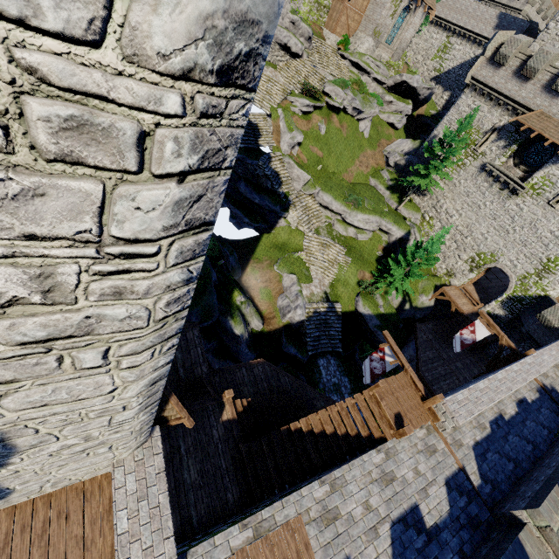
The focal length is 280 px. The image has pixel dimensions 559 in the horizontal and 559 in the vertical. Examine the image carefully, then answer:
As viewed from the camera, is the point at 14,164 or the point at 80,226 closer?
the point at 14,164

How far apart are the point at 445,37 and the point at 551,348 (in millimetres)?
47522

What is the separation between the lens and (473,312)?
88.4ft

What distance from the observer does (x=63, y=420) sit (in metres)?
3.30

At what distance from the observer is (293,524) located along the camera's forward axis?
7.23 meters

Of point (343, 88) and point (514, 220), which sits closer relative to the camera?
point (514, 220)

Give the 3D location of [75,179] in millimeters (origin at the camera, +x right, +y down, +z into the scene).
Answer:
(-932, -457, 1277)

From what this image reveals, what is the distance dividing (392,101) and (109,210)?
142 feet

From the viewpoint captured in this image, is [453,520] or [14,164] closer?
[14,164]

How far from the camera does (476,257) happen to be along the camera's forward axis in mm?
27656

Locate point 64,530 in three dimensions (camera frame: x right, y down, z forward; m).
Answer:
(-4.36, 5.09, 5.66)

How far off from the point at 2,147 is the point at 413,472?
12.4m

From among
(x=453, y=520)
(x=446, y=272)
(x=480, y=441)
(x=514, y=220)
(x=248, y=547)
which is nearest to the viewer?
(x=248, y=547)

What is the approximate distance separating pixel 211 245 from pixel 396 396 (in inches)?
587

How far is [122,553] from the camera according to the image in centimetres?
512

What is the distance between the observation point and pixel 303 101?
90.1 feet

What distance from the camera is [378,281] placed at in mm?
27000

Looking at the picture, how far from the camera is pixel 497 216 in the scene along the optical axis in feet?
85.5

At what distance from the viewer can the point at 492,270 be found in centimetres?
3625

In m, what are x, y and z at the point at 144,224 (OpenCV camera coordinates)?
(-0.77, -0.32, 1.60)

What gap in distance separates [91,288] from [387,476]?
1074 centimetres

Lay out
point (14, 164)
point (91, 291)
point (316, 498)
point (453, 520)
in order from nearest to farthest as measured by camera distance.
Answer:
1. point (14, 164)
2. point (91, 291)
3. point (316, 498)
4. point (453, 520)

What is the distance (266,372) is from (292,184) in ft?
60.7
